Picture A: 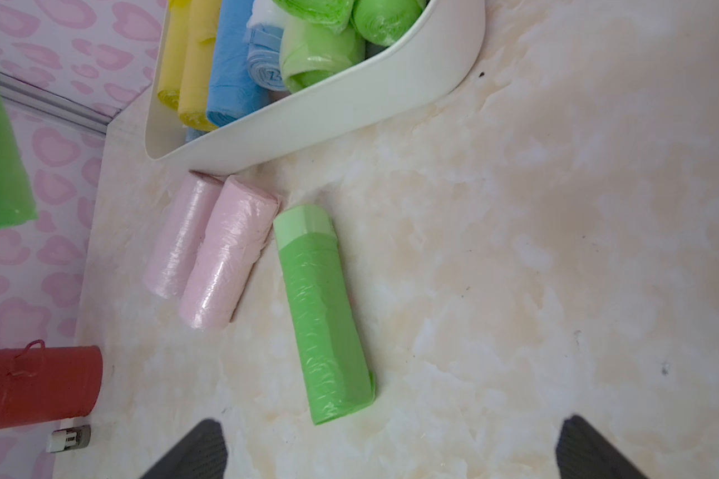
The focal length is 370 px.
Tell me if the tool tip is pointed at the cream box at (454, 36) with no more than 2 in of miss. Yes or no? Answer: no
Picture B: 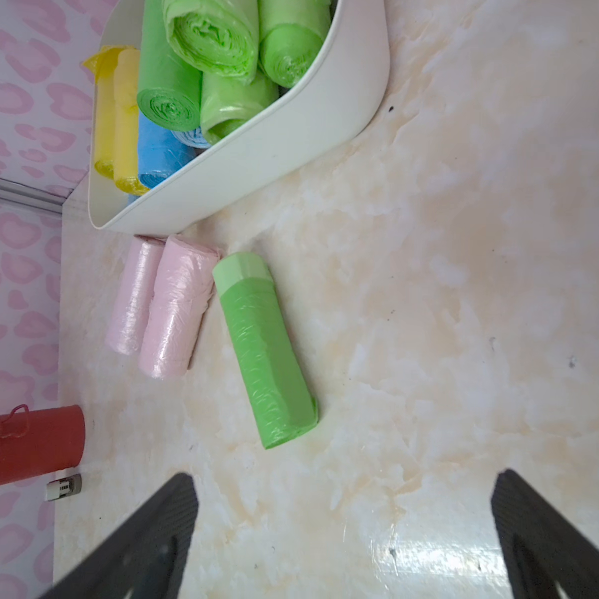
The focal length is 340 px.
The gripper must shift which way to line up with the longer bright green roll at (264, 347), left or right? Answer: I'm going with left.
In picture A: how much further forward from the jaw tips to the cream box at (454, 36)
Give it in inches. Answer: Roughly 7.6 in.
